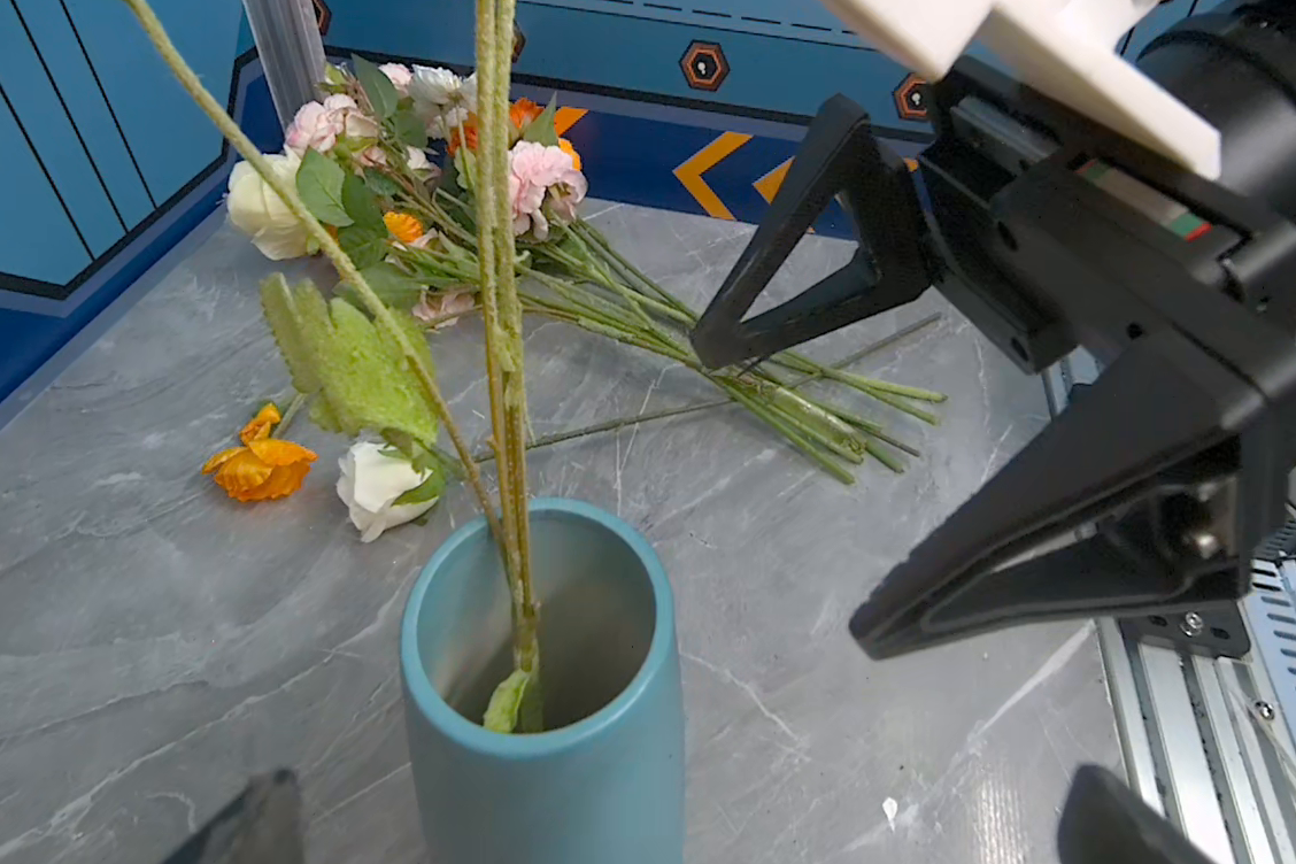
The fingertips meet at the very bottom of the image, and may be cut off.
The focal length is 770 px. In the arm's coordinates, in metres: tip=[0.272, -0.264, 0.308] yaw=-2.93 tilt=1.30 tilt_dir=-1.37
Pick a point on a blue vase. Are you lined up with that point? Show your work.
Blue vase: pixel (549, 812)
Going straight down, the gripper lands: below the picture
Error right in the picture ≈ -0.029 m
Error up in the picture ≈ 0.038 m
Picture right, in the arm's axes = (cos(yaw), sin(yaw)) = (cos(-2.93), sin(-2.93)) = (-0.978, -0.210)
Picture up, in the arm's axes = (-sin(yaw), cos(yaw)) = (0.210, -0.978)
Move = error right * picture right + error up * picture up = -0.029 * (-0.978, -0.210) + 0.038 * (0.210, -0.978) = (0.036, -0.031) m
Target = tip + move = (0.272, -0.264) + (0.036, -0.031) = (0.308, -0.295) m
Distance to move = sqrt(0.036^2 + (-0.031)^2) = 0.048 m
Lined up (within 0.02 m)? 0.048 >= 0.02, so no
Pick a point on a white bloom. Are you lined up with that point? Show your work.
White bloom: pixel (382, 473)
Going straight down, the gripper lands: below the picture
Error right in the picture ≈ -0.164 m
Error up in the picture ≈ 0.264 m
Picture right, in the arm's axes = (cos(yaw), sin(yaw)) = (cos(-2.93), sin(-2.93)) = (-0.978, -0.210)
Picture up, in the arm's axes = (-sin(yaw), cos(yaw)) = (0.210, -0.978)
Move = error right * picture right + error up * picture up = -0.164 * (-0.978, -0.210) + 0.264 * (0.210, -0.978) = (0.216, -0.224) m
Target = tip + move = (0.272, -0.264) + (0.216, -0.224) = (0.488, -0.488) m
Distance to move = sqrt(0.216^2 + (-0.224)^2) = 0.311 m
Lined up (within 0.02 m)? 0.311 >= 0.02, so no
